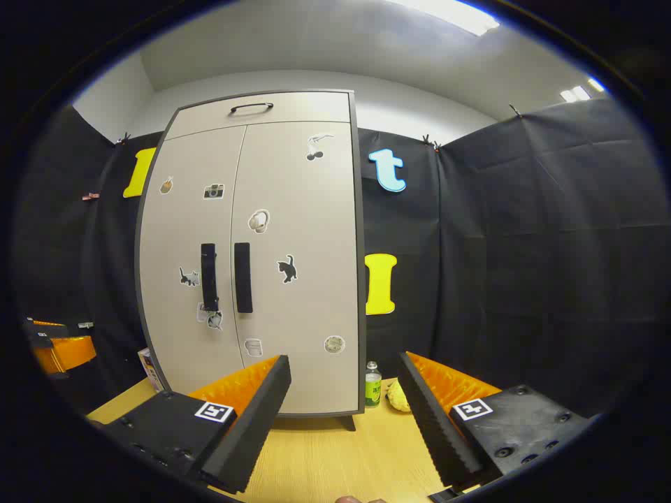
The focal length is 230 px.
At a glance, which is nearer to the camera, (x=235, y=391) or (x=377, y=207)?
(x=235, y=391)

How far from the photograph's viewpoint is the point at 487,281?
790 mm

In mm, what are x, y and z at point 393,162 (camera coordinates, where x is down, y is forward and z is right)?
(-541, 1078, 303)

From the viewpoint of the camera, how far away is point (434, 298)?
1.07m

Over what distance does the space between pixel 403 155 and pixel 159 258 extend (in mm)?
1239

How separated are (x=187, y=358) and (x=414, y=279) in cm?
101.8

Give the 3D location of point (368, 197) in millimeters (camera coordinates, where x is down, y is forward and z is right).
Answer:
(-296, 1036, 158)

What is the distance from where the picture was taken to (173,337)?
379 millimetres

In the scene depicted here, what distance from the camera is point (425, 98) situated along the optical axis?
132.9cm

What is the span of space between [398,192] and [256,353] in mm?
1023

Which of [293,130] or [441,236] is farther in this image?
[441,236]

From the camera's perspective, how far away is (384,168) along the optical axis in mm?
1062

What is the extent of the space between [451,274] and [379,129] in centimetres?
104.5

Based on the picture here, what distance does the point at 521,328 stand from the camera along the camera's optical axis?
0.60 metres

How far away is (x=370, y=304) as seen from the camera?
39.47 inches

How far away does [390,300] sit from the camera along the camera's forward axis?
1.03 meters

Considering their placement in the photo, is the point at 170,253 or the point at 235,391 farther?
the point at 170,253

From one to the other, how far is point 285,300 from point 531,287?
2.806 feet

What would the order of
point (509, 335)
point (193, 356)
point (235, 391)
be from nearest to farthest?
point (235, 391) → point (193, 356) → point (509, 335)

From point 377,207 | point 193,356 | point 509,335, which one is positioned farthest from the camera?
point 377,207

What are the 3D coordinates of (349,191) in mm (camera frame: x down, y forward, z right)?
(-142, 448, 28)

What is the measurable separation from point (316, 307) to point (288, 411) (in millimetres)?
321

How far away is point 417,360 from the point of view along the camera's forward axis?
119 millimetres
